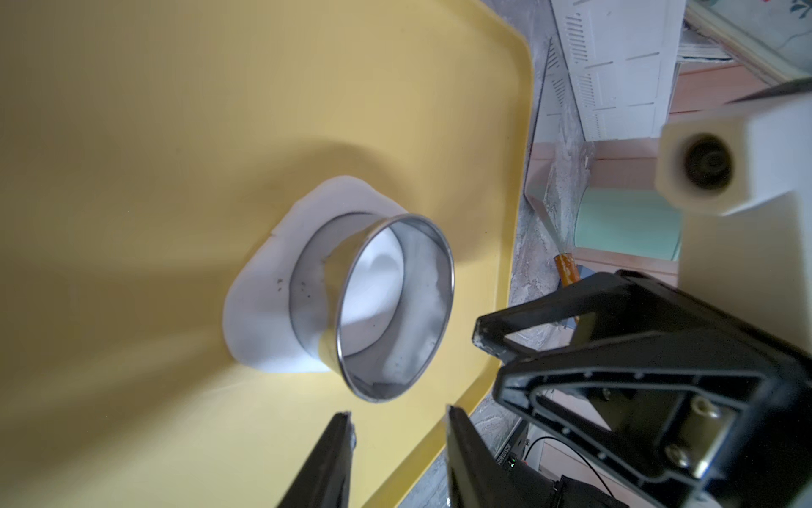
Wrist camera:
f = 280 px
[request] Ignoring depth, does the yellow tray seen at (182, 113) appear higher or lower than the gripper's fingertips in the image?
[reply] higher
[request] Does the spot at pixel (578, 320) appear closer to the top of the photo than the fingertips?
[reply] yes
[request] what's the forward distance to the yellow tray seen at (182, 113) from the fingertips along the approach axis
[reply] 2.4 cm
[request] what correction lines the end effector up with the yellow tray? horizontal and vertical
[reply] 5.9 cm left and 8.6 cm up
